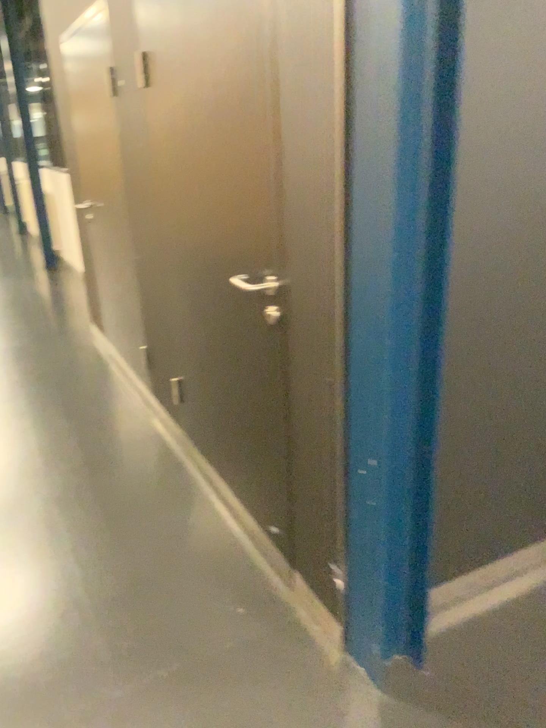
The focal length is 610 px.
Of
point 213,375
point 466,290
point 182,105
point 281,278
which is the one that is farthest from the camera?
point 213,375

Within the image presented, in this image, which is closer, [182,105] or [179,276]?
[182,105]

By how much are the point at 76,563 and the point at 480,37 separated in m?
2.00

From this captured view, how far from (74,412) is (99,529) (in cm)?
116

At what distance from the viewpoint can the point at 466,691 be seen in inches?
63.2

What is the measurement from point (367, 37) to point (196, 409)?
175 cm

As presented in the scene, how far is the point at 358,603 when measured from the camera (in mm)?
1591

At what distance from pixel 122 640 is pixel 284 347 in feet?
3.29

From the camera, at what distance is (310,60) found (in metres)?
1.31

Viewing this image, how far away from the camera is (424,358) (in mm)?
1450

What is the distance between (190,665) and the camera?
1.72 m

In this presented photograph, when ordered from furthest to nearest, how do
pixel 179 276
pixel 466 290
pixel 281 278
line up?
pixel 179 276 > pixel 281 278 > pixel 466 290

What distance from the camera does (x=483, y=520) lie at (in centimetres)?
186

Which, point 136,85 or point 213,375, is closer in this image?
point 213,375

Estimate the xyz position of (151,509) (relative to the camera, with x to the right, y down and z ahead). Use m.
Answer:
(-0.49, 0.62, 2.44)

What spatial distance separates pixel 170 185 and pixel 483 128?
50.5 inches

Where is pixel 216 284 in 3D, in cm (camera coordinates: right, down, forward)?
(-19, -25, 210)

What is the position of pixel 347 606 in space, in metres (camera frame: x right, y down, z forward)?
(0.20, 0.68, 1.65)

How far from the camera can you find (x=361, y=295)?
1.32 meters

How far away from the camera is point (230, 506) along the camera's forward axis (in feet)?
7.91

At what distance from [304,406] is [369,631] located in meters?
0.61

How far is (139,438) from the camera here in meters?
3.04

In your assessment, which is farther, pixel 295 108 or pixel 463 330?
pixel 463 330
